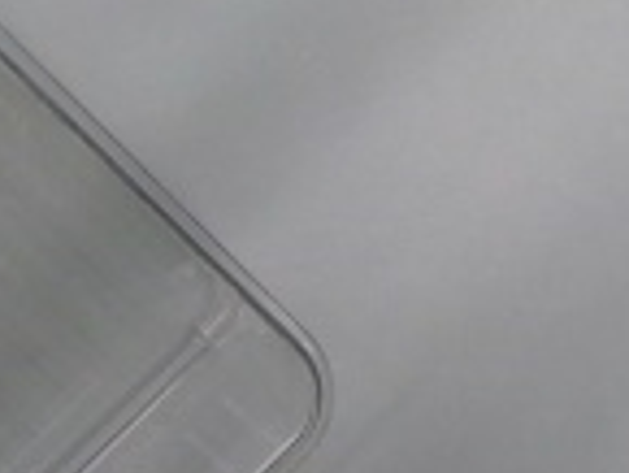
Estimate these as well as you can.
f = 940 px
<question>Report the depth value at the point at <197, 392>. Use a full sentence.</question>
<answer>Relative to the camera, the point at <197, 392> sits at a depth of 19.1 cm.</answer>
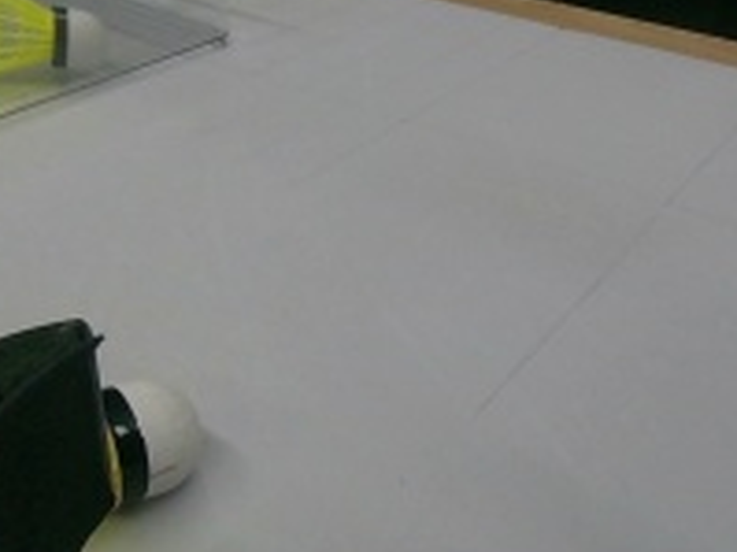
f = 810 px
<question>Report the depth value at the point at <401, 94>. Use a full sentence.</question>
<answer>Relative to the camera, the point at <401, 94> sits at a depth of 37.1 cm.</answer>
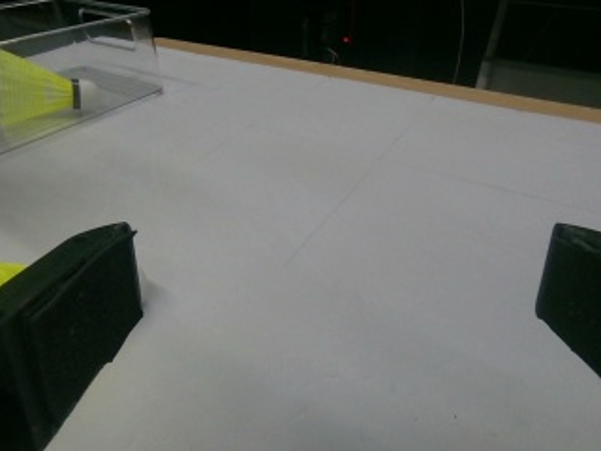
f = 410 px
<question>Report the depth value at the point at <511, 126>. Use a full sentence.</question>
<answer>Relative to the camera, the point at <511, 126> sits at a depth of 35.1 cm.</answer>
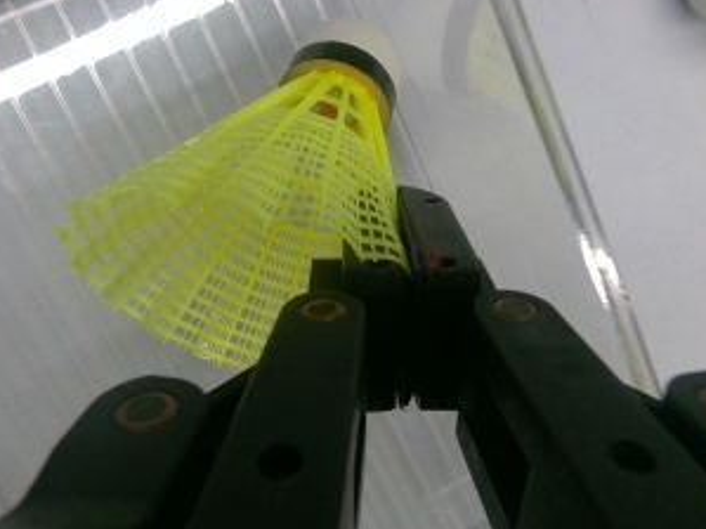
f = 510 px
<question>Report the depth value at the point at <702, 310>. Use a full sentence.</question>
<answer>Relative to the camera, the point at <702, 310> sits at a depth of 17.2 cm.</answer>
